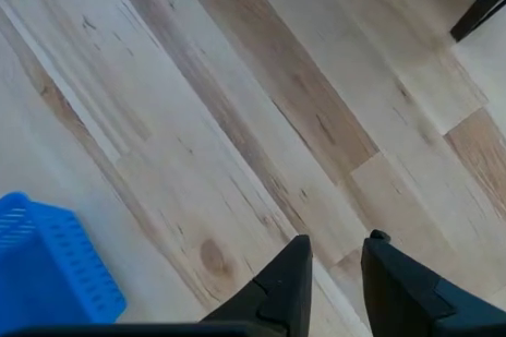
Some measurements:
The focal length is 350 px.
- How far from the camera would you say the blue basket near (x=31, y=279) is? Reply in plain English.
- Measured from the camera, the blue basket is 10.9 inches away.
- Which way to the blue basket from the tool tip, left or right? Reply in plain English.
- Aligning the TCP with the blue basket requires a shift to the left.
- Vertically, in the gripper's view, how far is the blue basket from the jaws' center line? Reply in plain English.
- The up/down offset of the blue basket from the tool axis, in the gripper's frame, is 4.3 inches down.
